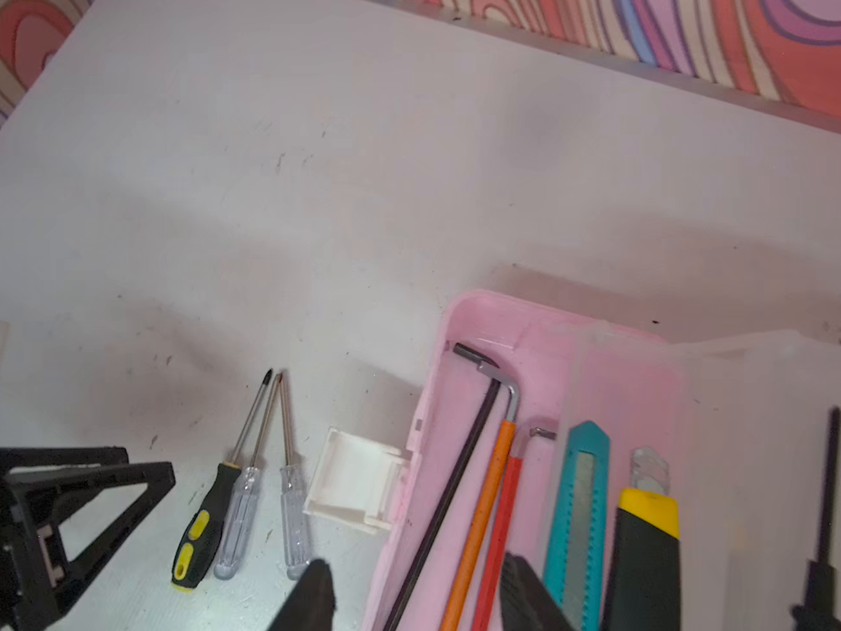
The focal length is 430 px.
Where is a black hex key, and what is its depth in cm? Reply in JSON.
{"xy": [442, 511], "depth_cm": 31.5}
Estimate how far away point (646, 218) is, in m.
0.38
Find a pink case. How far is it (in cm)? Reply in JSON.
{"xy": [485, 325], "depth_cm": 33.1}
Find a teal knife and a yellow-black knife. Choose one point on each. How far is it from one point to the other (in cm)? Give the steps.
Teal knife: pixel (576, 519), depth ≈ 23.0 cm
Yellow-black knife: pixel (642, 585), depth ≈ 21.3 cm
Offset in the image plane ≈ 3.6 cm
Depth offset = 23.0 - 21.3 = 1.7 cm
Total distance = sqrt(offset in the image plane^2 + depth offset^2) = sqrt(3.6^2 + 1.7^2) = 4.0 cm
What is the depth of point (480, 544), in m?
0.30
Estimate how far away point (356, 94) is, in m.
0.44
